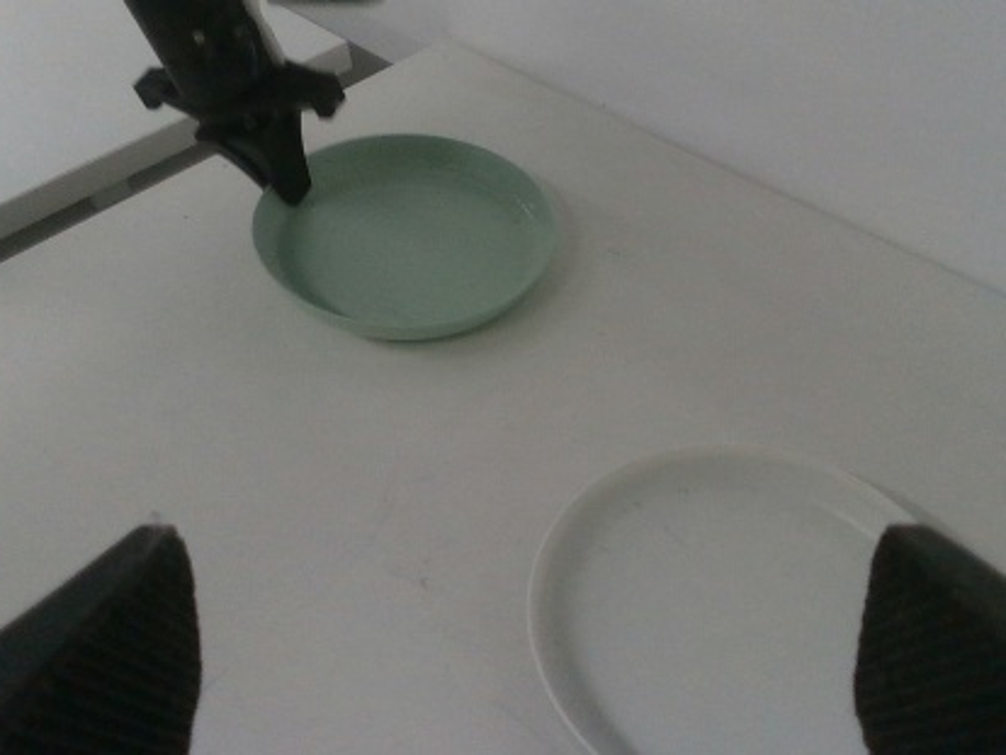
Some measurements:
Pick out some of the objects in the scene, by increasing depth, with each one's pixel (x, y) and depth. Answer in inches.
white plate: [710, 600]; 19.1 in
green plate: [394, 236]; 27.2 in

